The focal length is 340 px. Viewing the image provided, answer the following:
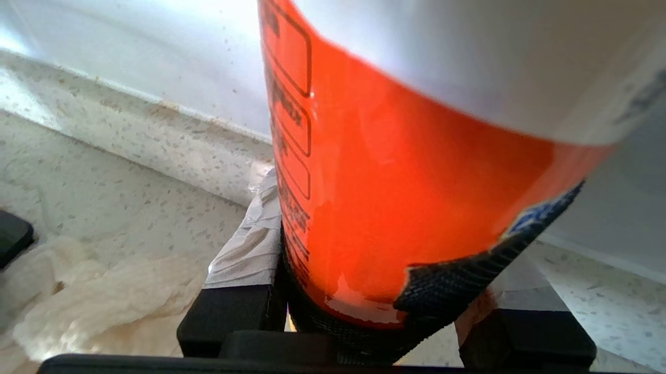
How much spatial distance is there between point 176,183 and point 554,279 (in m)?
0.202

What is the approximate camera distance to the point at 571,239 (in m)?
0.129

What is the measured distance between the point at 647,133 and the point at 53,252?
0.795 feet

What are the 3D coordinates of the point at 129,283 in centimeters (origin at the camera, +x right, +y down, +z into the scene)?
(-8.7, 3.9, 14.4)

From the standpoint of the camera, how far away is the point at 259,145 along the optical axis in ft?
0.544

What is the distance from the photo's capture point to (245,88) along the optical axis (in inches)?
5.79

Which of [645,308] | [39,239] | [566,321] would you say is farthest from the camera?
[39,239]

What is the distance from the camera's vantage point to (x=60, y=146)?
218 mm

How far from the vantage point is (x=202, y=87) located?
0.156m

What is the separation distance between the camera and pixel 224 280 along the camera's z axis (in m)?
0.087

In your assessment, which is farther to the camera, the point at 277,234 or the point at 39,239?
the point at 39,239

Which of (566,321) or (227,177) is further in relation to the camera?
(227,177)

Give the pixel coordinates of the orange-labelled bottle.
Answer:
(406, 171)

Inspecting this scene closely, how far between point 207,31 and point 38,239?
0.145 metres

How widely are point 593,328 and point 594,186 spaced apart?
0.232 ft

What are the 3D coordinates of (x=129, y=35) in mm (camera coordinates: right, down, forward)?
(-91, -70, 150)

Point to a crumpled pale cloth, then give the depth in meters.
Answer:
(99,296), 0.134 meters

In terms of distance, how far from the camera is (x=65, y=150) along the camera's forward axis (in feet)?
0.707

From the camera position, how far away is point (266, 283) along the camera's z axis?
8.7 centimetres
